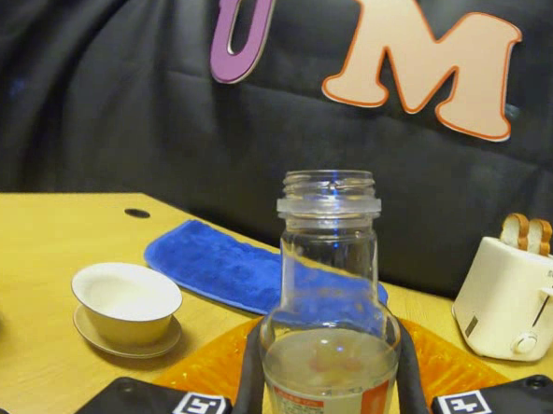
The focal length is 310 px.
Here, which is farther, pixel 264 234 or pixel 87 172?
pixel 87 172

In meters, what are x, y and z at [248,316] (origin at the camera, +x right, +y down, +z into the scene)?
(-0.038, 0.147, 0.331)

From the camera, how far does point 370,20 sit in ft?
1.45

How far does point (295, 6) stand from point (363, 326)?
678mm

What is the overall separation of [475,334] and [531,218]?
281 millimetres

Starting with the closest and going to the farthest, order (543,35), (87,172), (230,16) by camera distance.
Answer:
(543,35)
(230,16)
(87,172)

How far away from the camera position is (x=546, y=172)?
0.36 metres

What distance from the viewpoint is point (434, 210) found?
0.46 meters

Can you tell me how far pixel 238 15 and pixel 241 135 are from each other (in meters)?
0.34

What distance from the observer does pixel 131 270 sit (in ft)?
0.82

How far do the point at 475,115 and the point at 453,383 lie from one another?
19.66 inches

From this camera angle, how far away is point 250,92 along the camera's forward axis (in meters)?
0.57

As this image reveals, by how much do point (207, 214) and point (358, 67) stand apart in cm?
47.1

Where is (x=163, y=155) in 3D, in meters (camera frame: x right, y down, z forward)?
(-0.284, -0.138, 0.688)

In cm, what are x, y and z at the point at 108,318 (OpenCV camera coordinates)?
(-12.7, 9.2, 17.9)

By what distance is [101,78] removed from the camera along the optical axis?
74.1 cm

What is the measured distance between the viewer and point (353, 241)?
0.10 meters

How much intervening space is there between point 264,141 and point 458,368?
1.774 feet

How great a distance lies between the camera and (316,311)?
0.10 metres

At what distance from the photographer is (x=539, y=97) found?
1.133 ft

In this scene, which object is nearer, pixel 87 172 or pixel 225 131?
pixel 225 131

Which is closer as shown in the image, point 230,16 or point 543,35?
point 543,35

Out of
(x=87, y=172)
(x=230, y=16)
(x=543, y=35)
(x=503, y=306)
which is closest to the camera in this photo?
(x=503, y=306)
